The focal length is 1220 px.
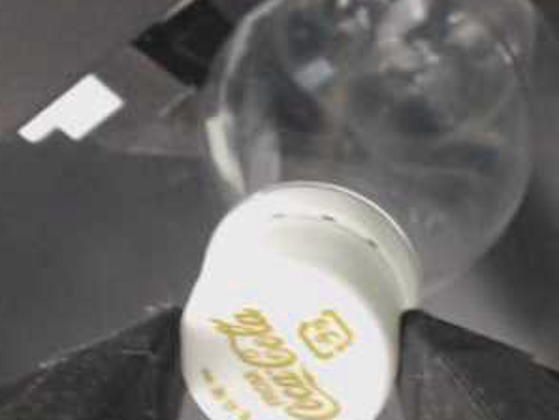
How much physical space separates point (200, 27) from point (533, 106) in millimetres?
105

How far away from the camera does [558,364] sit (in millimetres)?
367

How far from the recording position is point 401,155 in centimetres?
21.6

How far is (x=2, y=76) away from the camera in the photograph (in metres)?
0.174

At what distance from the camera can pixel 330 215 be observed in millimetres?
178

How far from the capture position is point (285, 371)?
0.167 meters

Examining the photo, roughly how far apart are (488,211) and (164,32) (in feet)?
0.290

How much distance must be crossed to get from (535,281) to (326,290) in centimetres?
20.7

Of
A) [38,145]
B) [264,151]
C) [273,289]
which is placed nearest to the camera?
[273,289]

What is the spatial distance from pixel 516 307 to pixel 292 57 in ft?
0.552

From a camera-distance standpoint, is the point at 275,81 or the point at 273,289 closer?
the point at 273,289

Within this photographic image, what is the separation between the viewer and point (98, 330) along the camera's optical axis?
0.400 meters

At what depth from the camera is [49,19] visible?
0.553 feet

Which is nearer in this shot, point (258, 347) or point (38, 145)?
point (258, 347)

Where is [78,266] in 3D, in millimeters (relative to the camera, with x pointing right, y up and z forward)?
(-65, -18, 394)

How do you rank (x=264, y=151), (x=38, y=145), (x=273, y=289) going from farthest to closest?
(x=38, y=145)
(x=264, y=151)
(x=273, y=289)

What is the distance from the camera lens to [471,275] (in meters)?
0.363

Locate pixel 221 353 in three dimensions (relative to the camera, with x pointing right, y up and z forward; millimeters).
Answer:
(-8, -20, 167)

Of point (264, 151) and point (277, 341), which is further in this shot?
point (264, 151)

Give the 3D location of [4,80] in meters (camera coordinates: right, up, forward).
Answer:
(-0.039, 0.018, 0.175)

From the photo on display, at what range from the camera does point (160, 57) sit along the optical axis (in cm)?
26.6

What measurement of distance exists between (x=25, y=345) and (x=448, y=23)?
0.764 feet

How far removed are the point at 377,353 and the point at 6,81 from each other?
2.56 inches
